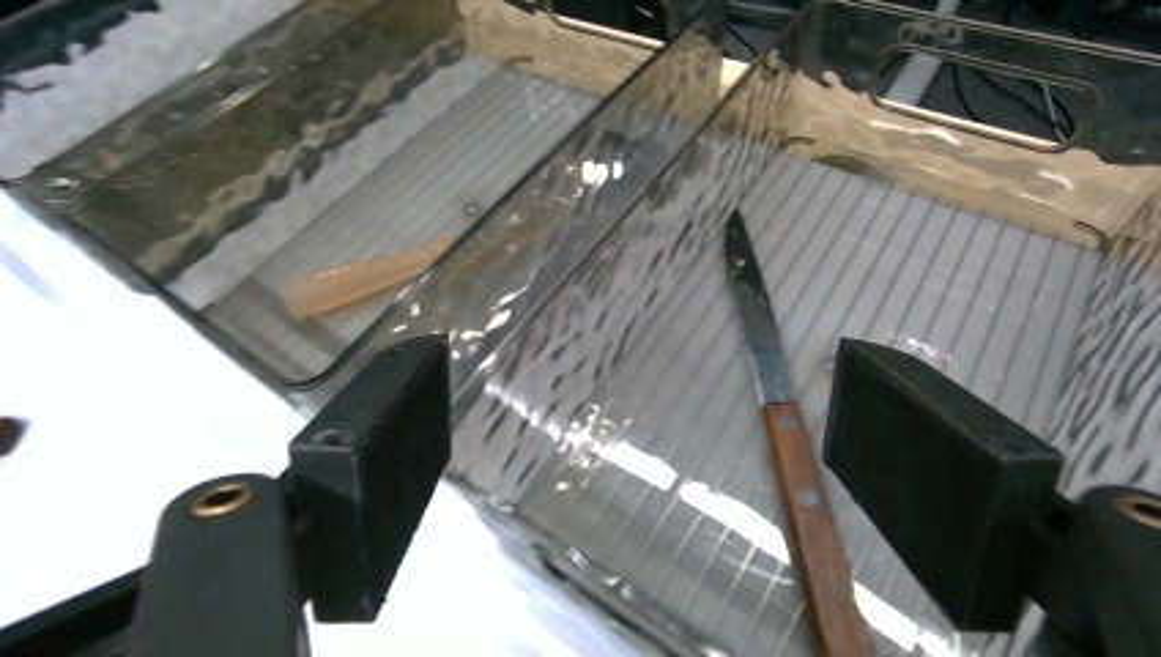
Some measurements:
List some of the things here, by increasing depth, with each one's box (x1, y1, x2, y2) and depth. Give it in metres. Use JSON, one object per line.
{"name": "knife with wooden handle", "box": [726, 211, 873, 657], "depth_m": 0.187}
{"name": "transparent gray plastic tray", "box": [452, 3, 1161, 654], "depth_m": 0.234}
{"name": "transparent gray plastic tray", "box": [14, 0, 720, 391], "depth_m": 0.310}

